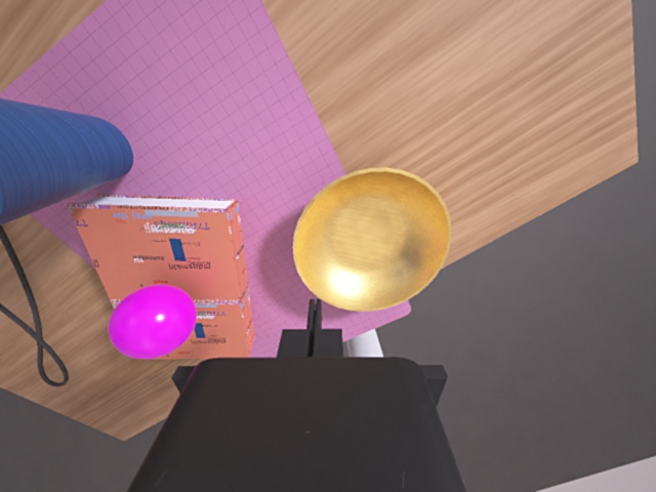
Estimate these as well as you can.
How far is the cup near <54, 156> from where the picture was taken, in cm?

roughly 14.4 cm

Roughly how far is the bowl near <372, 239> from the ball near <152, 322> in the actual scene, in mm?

roughly 222 mm

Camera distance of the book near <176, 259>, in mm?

roughly 230 mm

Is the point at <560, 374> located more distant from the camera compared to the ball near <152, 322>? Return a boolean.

true

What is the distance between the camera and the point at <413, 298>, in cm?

roughly 132.4 cm

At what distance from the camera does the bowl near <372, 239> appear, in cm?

roughly 26.4 cm

